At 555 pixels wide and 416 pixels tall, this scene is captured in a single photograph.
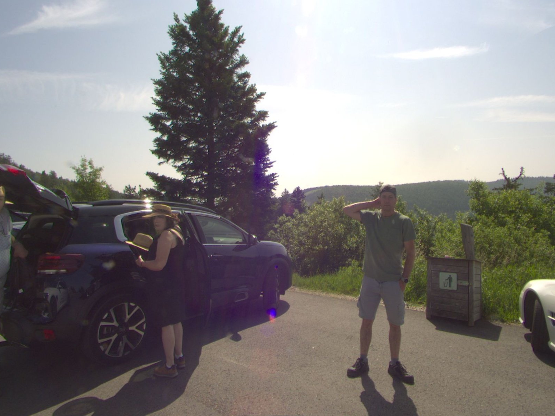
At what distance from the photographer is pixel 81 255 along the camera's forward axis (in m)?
3.23

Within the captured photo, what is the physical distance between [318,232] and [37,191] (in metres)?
18.3

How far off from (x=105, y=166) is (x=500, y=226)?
19.2 metres

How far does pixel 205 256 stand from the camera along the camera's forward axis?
3496 millimetres

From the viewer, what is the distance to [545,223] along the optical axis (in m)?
13.7

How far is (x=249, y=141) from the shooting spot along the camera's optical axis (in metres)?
14.2

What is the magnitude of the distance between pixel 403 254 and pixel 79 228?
3096mm

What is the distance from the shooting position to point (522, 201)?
14591 mm

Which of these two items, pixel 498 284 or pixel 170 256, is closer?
pixel 170 256

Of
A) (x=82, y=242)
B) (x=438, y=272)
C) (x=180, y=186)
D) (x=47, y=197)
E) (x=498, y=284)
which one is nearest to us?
(x=47, y=197)

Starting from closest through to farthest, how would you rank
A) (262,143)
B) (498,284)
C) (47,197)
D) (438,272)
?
(47,197) < (438,272) < (498,284) < (262,143)

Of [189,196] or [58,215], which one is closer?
[58,215]

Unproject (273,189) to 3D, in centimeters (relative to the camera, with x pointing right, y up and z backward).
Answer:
(-21, 86, -1677)

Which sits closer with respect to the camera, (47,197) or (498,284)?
(47,197)

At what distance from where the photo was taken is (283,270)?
20.0 ft

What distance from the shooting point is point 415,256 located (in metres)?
3.08

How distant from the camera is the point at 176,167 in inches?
633

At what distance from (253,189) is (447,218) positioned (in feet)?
30.8

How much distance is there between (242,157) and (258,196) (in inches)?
103

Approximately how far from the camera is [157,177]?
1404 cm

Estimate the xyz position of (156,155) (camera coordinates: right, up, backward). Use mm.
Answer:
(-6002, 2499, -16968)

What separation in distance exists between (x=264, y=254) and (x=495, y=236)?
372 inches

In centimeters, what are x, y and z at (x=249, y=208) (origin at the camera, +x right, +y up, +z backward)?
(-117, -1, -1408)
